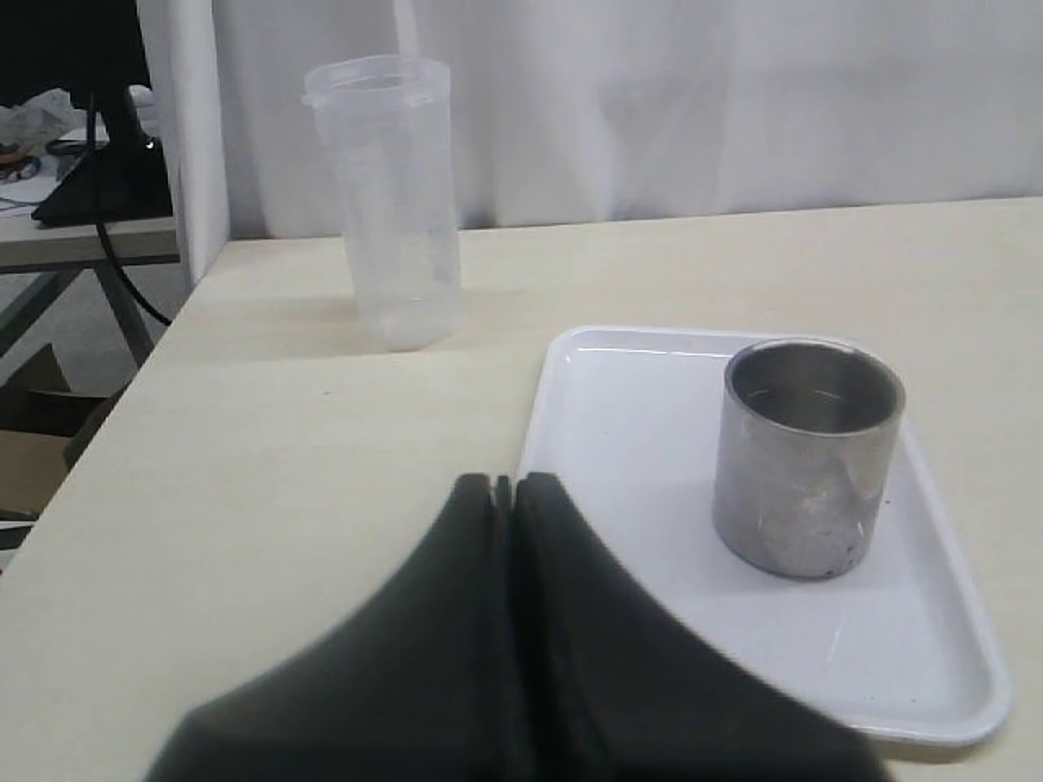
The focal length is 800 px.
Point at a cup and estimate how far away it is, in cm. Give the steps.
Position in the image: (812, 406)
Edges: (796, 577), (819, 340)
Size in pixels = √((819 − 796)² + (577 − 340)²) = 238 px
Physical size ≈ 10.3 cm
Distance = focal length × physical size ÷ size in pixels = 800 × 10.3 ÷ 238 = 34.6 cm
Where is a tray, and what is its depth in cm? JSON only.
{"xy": [888, 647], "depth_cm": 31.5}
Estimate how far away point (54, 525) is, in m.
0.403
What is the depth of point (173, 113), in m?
0.608
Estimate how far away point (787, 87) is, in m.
0.628
